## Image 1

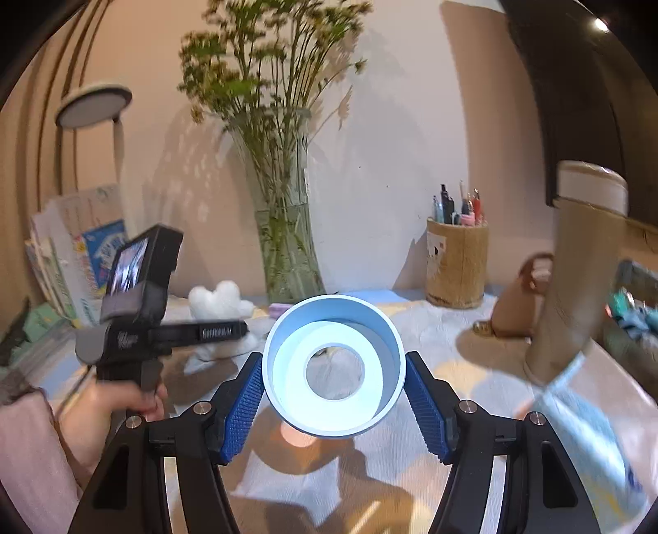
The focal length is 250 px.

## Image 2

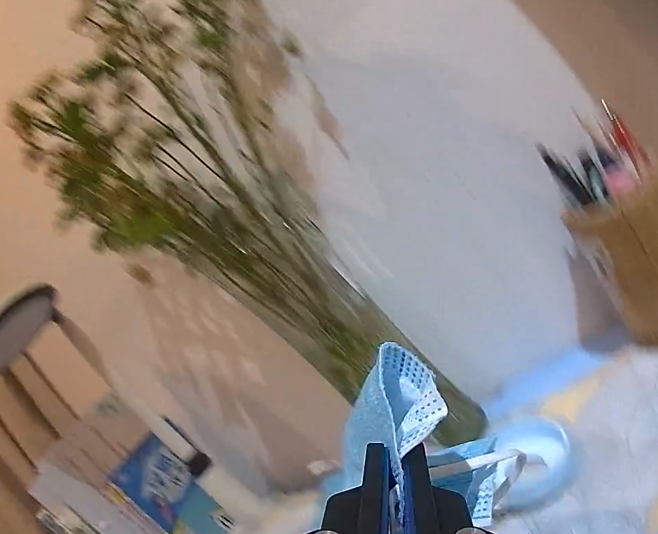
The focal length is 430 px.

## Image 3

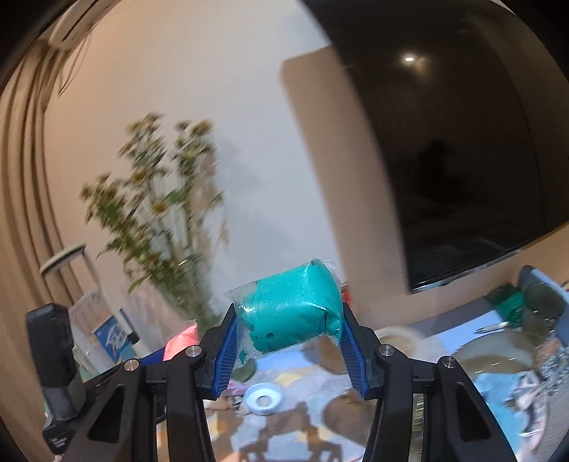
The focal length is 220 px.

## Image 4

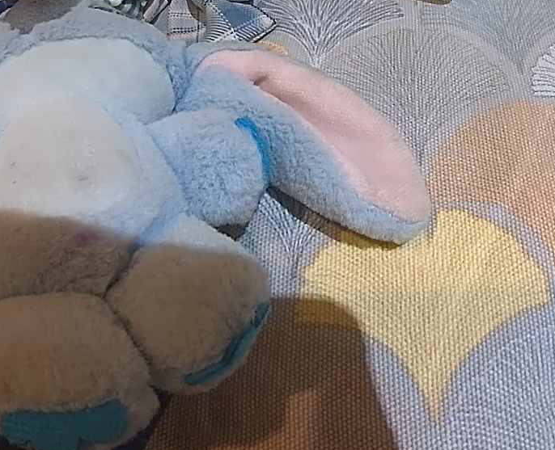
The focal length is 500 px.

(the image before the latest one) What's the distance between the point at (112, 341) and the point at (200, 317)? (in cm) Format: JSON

{"estimate_cm": 36.6}

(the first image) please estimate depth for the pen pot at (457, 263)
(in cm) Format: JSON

{"estimate_cm": 30.2}

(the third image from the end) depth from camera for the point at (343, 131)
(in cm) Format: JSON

{"estimate_cm": 35.9}

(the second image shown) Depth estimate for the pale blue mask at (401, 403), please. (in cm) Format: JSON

{"estimate_cm": 13.8}

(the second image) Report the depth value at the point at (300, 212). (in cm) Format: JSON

{"estimate_cm": 36.9}

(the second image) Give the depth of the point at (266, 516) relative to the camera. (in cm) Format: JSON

{"estimate_cm": 44.7}

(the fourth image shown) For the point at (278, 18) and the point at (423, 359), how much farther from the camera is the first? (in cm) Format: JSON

{"estimate_cm": 6.1}

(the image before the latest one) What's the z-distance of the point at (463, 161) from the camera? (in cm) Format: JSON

{"estimate_cm": 19.5}

